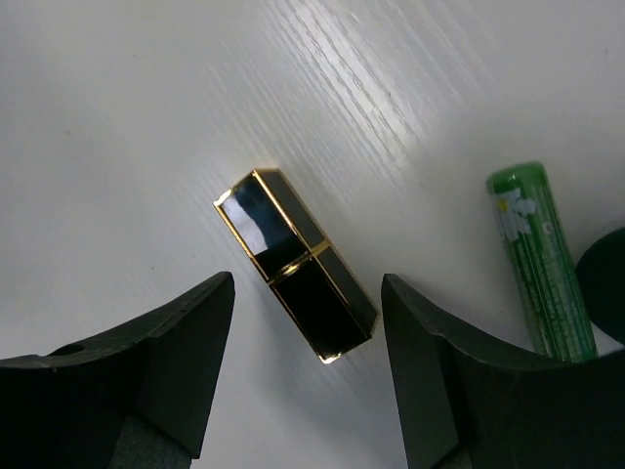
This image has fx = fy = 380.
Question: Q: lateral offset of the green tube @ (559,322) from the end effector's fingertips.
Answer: Around 82 mm right.

